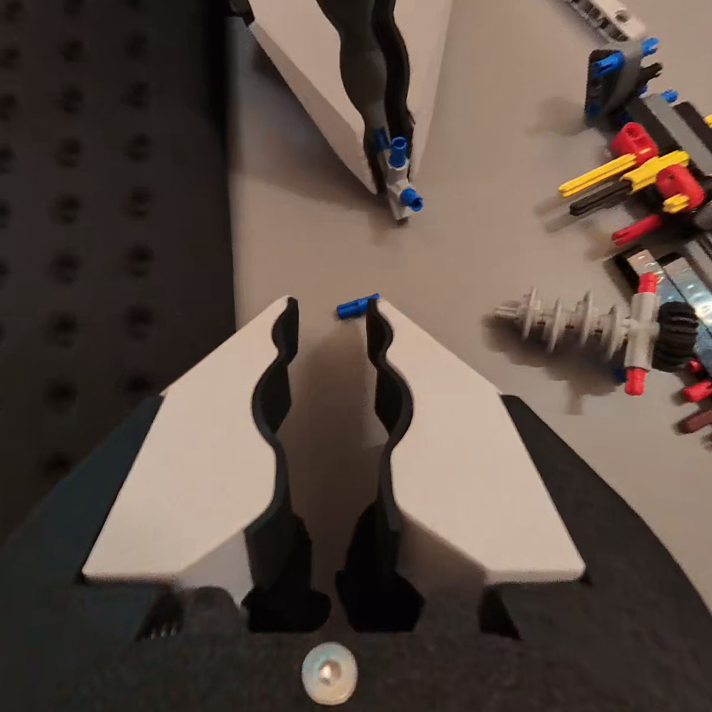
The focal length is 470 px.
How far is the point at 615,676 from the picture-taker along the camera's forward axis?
5.4 centimetres

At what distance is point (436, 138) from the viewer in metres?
0.182

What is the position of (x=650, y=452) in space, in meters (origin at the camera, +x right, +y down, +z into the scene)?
(0.095, 0.031, 0.156)

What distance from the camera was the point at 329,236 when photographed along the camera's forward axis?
173 millimetres

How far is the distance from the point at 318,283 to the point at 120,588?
0.405ft

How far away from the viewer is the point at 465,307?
0.548 feet

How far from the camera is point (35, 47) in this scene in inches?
6.54

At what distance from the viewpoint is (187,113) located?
0.534 feet

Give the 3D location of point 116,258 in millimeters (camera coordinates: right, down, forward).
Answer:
(-78, -32, 148)

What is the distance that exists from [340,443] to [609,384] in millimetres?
93

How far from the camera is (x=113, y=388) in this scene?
5.47 inches

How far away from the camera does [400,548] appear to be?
7.2cm

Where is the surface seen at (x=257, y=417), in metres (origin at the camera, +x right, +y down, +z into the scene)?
(-0.019, 0.012, 0.088)

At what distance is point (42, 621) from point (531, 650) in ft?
0.191

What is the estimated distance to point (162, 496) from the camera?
0.239ft
